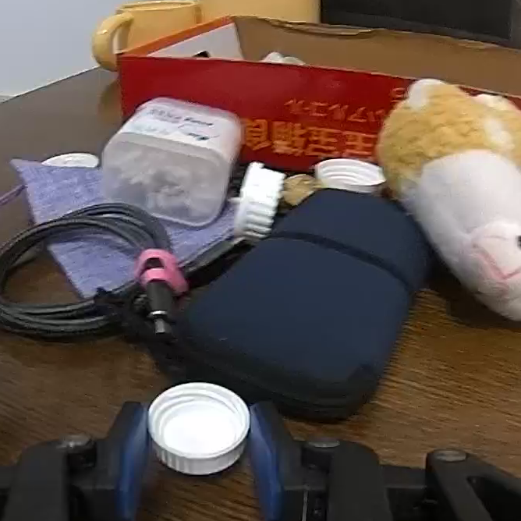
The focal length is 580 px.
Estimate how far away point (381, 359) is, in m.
0.184
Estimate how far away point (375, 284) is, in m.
0.210
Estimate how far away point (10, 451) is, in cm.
18.0
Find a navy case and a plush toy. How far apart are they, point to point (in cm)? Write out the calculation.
Navy case: pixel (298, 327), depth ~ 19.2 cm
Plush toy: pixel (462, 162), depth ~ 22.0 cm
Offset across the image ~ 10.0 cm
Depth offset = 22.0 - 19.2 = 2.8 cm
Straight-line distance = sqrt(offset across the image**2 + depth offset**2) = sqrt(10.0**2 + 2.8**2) = 10.4 cm
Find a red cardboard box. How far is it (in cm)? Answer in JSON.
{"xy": [320, 109], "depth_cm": 32.9}
